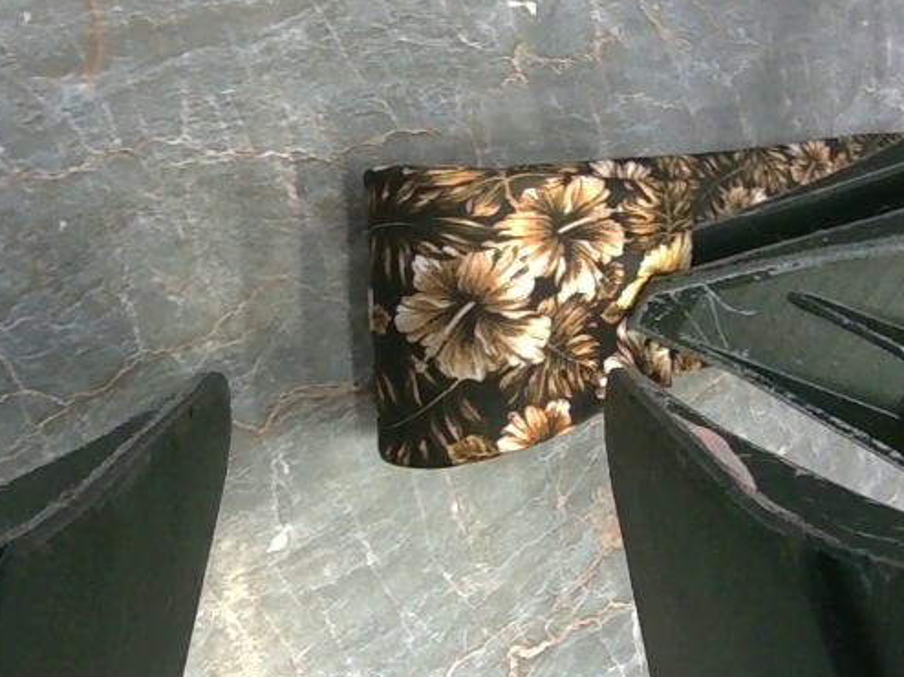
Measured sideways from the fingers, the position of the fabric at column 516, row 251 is 2 centimetres to the right.
